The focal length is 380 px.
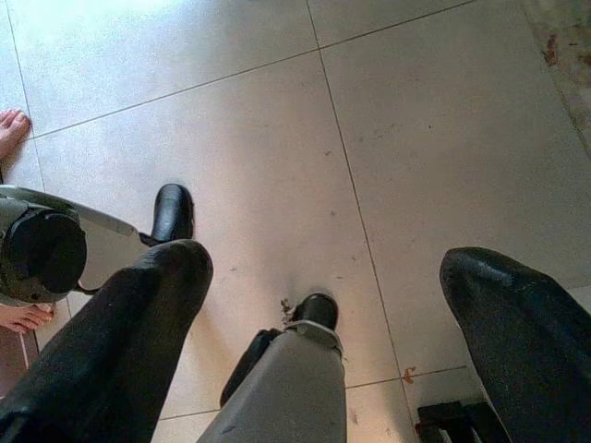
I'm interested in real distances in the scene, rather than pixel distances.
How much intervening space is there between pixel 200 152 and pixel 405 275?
15.47 inches

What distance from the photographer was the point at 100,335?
6.2 cm

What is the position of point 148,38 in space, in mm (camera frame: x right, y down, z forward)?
(-260, -316, 656)

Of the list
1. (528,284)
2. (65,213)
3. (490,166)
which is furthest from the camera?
(490,166)

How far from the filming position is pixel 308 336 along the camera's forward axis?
0.355m

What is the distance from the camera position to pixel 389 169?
59.0 cm

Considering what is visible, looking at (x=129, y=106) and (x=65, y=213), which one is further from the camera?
(x=129, y=106)

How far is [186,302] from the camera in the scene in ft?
0.297

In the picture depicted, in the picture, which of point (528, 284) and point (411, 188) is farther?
point (411, 188)

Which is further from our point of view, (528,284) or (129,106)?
(129,106)

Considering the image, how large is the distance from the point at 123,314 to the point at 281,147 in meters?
0.561

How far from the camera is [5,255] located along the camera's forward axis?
0.269 metres

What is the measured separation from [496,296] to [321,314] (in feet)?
1.683

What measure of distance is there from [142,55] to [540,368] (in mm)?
741

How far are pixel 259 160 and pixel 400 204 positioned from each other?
0.237 metres

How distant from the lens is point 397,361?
1.943ft

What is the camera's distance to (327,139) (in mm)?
601

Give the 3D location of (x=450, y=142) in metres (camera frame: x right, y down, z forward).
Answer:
(0.239, -0.116, 0.578)

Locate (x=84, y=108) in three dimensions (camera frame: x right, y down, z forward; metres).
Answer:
(-0.390, -0.201, 0.686)

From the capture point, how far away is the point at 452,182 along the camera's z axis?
1.889ft

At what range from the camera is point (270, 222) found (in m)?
0.620

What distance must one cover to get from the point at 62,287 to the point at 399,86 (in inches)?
20.59

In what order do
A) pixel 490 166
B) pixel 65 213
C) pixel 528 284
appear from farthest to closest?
1. pixel 490 166
2. pixel 65 213
3. pixel 528 284
